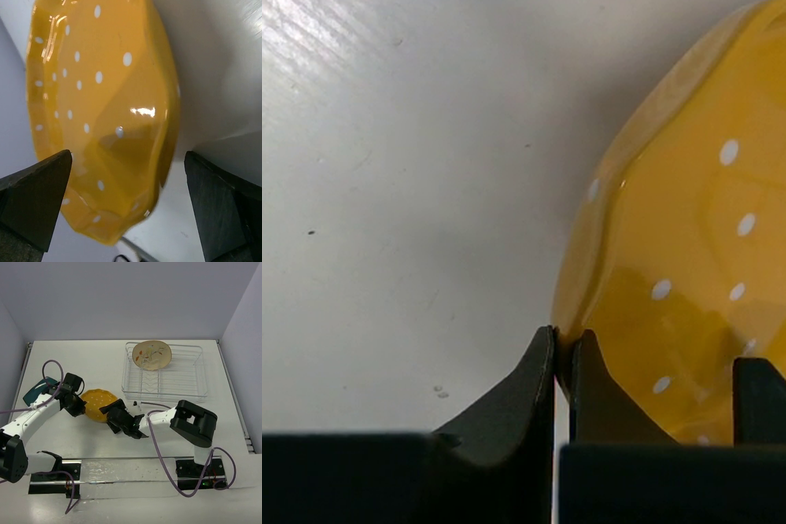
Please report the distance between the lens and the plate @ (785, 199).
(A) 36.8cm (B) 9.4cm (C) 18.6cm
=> C
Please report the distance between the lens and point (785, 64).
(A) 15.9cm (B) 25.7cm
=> A
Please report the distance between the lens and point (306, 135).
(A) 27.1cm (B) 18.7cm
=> B
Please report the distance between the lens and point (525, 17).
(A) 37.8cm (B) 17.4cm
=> B
